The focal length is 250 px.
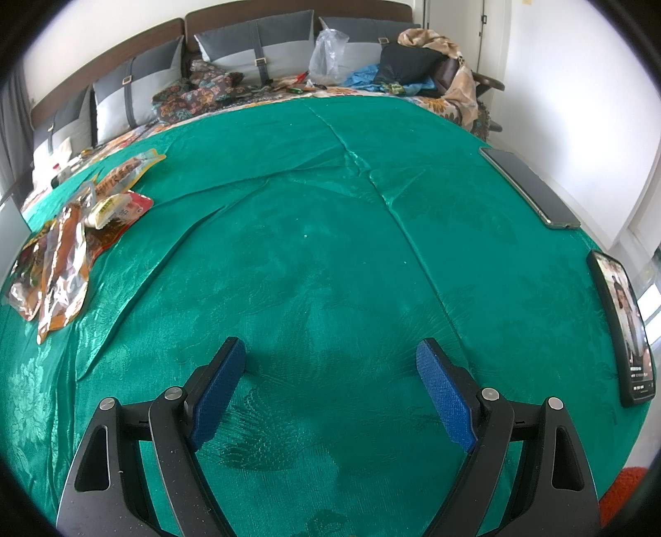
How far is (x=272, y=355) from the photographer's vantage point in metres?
0.118

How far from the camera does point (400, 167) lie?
232 mm

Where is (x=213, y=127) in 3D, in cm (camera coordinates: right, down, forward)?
(-19.4, -25.2, 35.5)

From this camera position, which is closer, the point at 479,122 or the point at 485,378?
the point at 485,378

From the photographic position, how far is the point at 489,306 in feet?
0.430

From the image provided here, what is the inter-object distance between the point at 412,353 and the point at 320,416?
0.175 ft

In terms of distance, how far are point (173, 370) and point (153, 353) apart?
0.019 m

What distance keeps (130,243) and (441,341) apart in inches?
9.59

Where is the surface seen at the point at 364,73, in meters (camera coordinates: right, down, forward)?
(0.173, -0.927, 0.903)

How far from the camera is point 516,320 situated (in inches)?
4.87

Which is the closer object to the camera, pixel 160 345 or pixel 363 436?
pixel 363 436

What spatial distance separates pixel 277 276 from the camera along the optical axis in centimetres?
14.9

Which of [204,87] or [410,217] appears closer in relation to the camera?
[410,217]

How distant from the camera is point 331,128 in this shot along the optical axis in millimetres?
308

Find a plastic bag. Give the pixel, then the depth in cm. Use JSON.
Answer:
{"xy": [329, 54], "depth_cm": 83.7}

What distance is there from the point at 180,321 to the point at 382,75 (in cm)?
120.5

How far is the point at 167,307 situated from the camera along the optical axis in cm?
13.4

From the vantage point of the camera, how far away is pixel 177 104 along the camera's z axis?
687 millimetres
